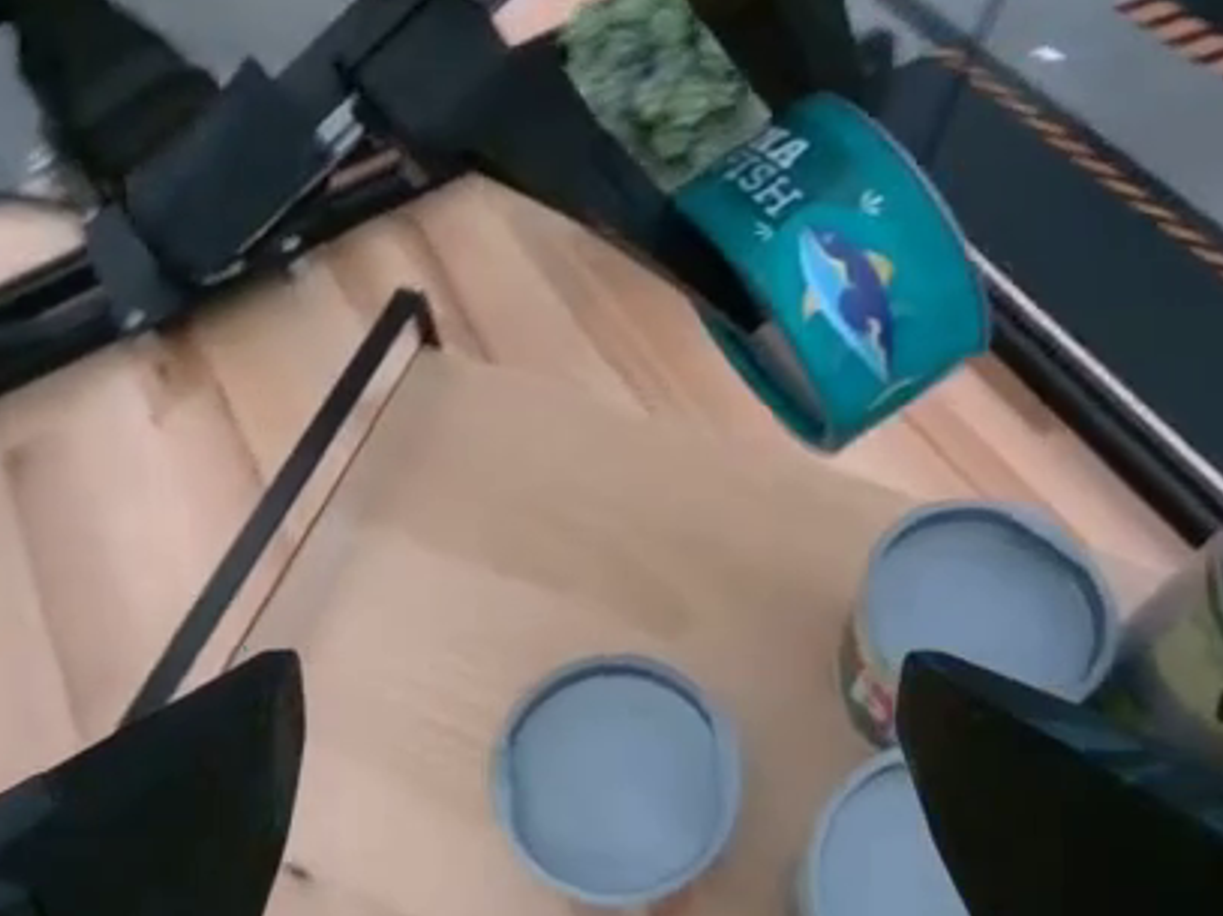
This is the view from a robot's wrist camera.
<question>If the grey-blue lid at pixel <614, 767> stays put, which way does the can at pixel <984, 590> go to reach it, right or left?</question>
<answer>Left.</answer>
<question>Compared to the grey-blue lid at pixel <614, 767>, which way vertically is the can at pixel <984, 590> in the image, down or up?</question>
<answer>Up.</answer>
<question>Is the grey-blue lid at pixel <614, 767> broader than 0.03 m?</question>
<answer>Yes.</answer>
